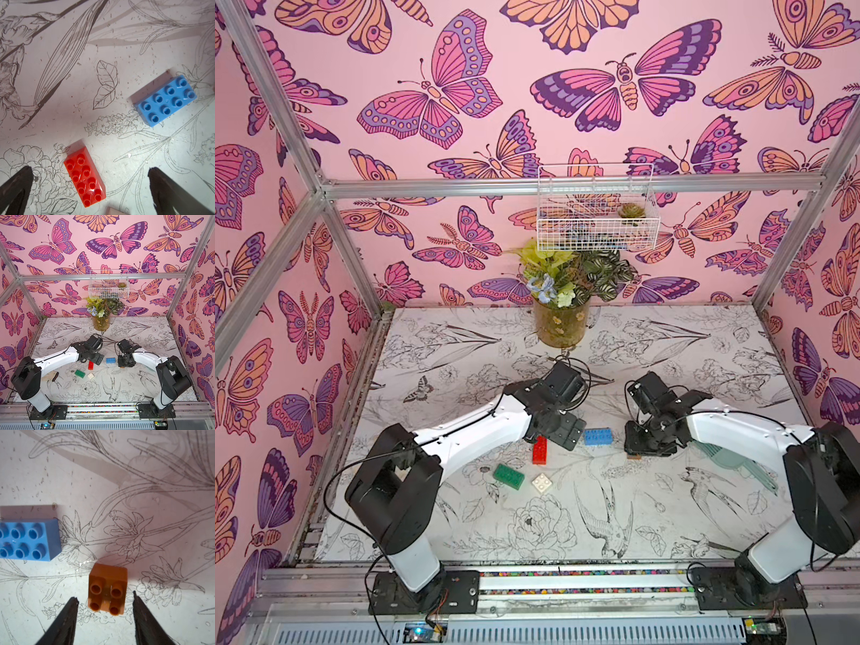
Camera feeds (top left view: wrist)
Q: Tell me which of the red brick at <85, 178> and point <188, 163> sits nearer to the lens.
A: red brick at <85, 178>
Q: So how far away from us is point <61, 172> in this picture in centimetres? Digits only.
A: 17.6
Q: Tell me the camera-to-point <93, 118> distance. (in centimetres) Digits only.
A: 17.5
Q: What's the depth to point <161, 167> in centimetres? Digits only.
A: 18.1
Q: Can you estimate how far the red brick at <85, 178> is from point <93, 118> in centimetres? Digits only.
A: 7.6
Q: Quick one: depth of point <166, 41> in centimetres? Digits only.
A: 17.5
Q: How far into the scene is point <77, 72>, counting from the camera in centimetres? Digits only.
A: 17.1
